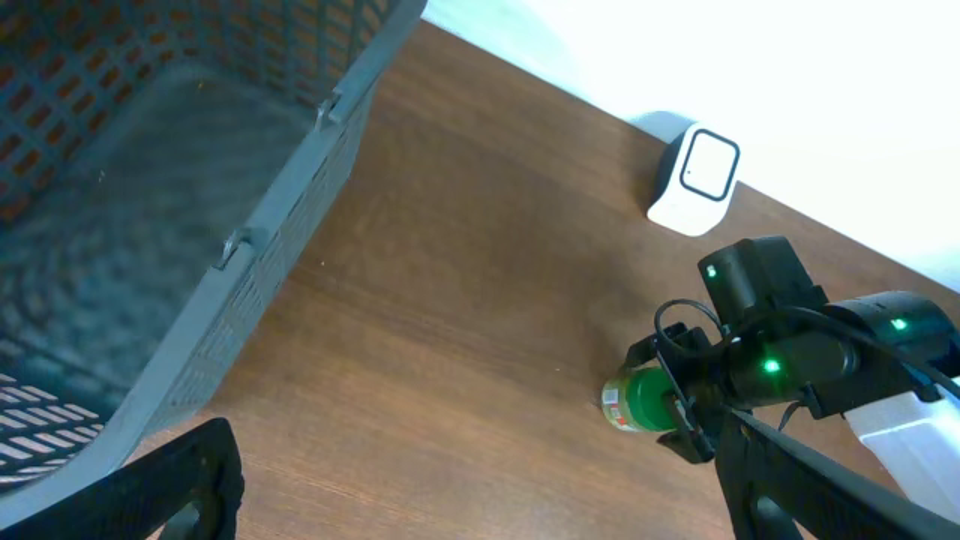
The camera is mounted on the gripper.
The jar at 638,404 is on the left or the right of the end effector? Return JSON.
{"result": "right"}

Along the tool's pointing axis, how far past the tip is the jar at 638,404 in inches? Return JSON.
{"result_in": 12.1}

